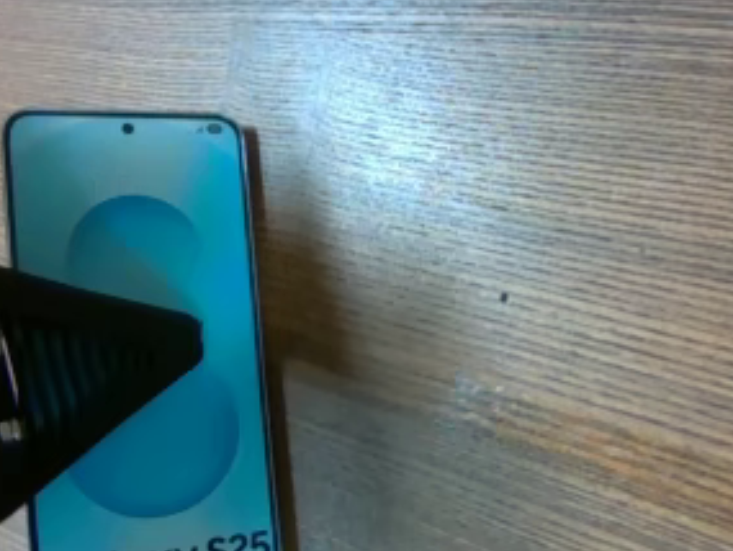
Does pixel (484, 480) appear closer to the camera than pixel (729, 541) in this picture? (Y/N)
N.

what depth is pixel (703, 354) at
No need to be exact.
About 19 centimetres from the camera.

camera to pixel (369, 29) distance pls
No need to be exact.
That's 25 centimetres.

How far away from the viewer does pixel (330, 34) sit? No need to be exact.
Around 25 centimetres.

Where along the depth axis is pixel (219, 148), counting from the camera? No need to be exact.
Maybe 26 centimetres.

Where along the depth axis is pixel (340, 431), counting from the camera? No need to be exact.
Looks like 24 centimetres.

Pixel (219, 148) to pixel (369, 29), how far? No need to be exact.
roughly 6 centimetres

